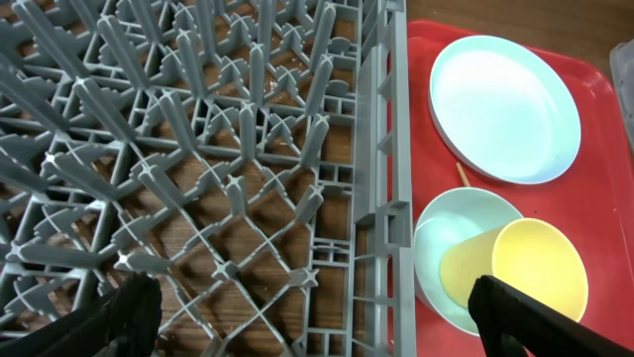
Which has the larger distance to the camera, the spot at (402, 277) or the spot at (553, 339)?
the spot at (402, 277)
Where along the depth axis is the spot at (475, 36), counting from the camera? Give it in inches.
14.8 in
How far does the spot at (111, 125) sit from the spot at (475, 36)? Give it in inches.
15.4 in
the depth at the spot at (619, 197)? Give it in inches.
14.3 in
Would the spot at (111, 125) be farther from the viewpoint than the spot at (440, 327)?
nope
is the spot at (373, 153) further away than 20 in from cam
nope
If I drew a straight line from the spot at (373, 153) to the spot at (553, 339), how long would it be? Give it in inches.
8.1 in
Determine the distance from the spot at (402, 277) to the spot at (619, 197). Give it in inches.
13.5 in
